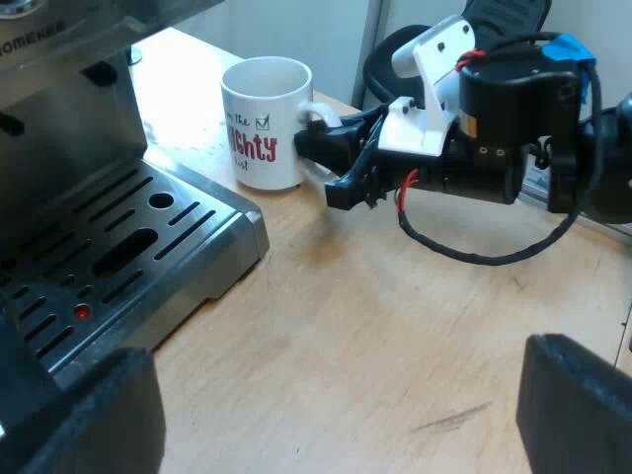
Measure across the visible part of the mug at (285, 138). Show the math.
True span ≈ 11.9 cm
Endpoints: (273, 56), (293, 186)
Apparent span = √((293 − 273)² + (186 − 56)²) = 132 px
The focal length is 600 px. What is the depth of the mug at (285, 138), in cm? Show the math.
Distance = focal length × true span / apparent span = 600 × 11.9 / 132 = 54.1 cm
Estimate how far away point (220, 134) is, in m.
0.634
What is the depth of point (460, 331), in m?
0.488
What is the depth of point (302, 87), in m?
0.500
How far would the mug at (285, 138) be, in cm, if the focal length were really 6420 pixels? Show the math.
Distance = focal length × true span / apparent span = 6420 × 11.9 / 132 = 578.8 cm
